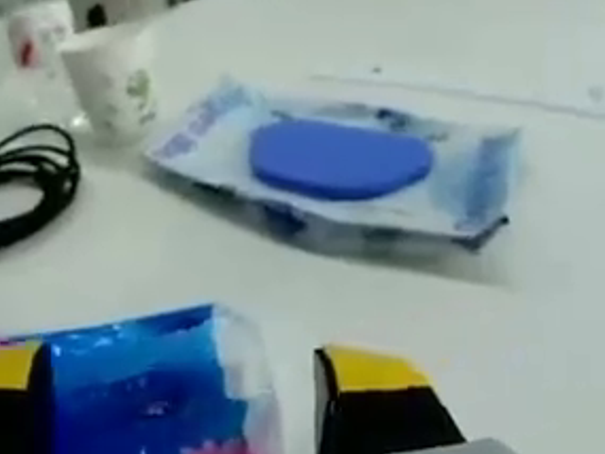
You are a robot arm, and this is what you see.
Query: Please tell me the depth of the blue flowery tissue pack at [128, 442] as seen from the camera.
1: 27mm
2: 55mm
3: 109mm
4: 217mm
Result: 3
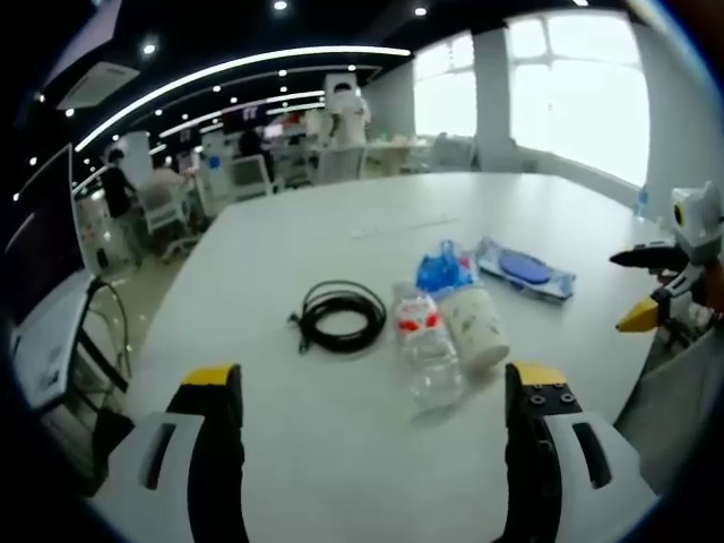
Query: Please tell me the depth of the spot at pixel [389, 117] as seen from the camera.
1: 4789mm
2: 2521mm
Result: 1
